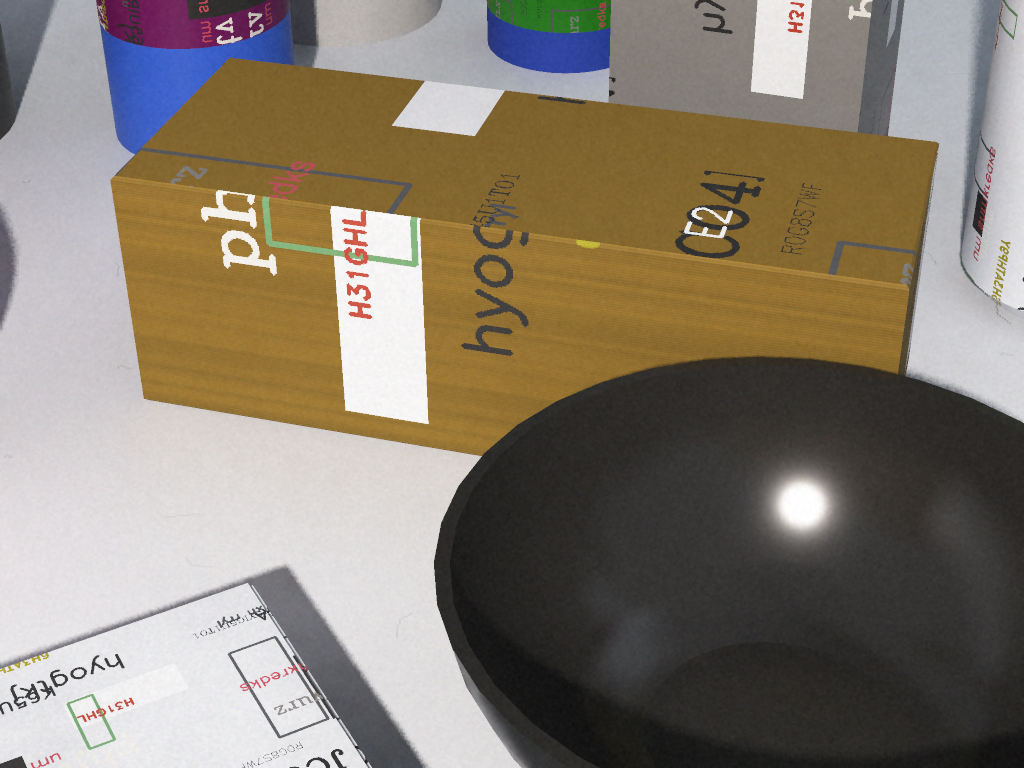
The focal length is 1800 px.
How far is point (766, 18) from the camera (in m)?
0.49
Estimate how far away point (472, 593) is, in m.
0.35
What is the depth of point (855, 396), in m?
0.39
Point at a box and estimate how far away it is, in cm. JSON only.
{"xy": [495, 249], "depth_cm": 40.9}
